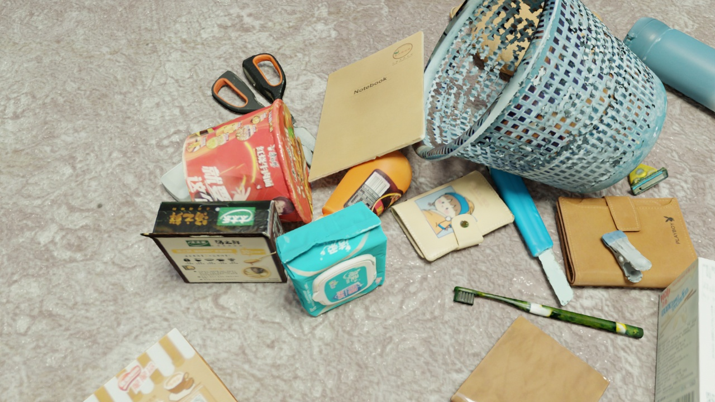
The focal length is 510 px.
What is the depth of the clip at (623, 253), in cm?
51.7
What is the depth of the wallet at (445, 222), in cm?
57.9
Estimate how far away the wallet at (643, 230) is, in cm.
55.0
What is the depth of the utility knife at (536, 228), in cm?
57.2
